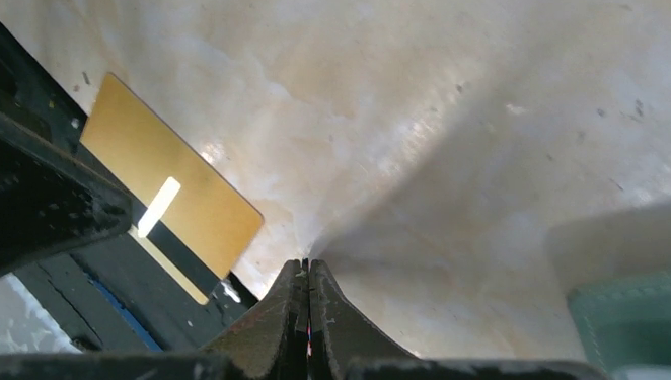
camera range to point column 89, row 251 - 20.0cm
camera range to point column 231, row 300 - 17.4cm
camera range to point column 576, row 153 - 10.9cm
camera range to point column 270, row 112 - 14.2cm
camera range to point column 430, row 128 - 12.2cm
